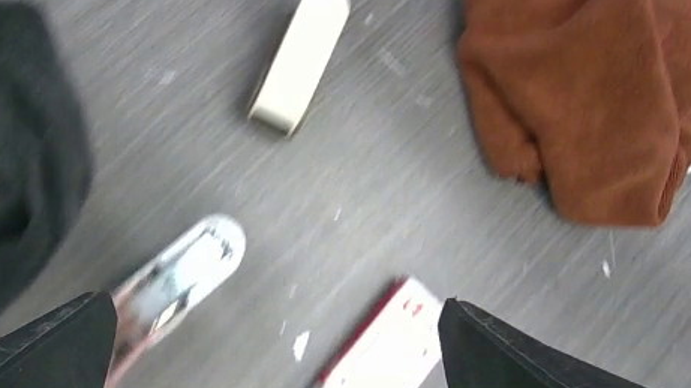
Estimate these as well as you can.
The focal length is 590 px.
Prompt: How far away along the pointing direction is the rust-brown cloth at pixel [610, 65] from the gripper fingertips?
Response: 16.0 centimetres

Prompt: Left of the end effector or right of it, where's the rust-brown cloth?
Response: right

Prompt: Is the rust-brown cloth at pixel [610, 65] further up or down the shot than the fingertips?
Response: up

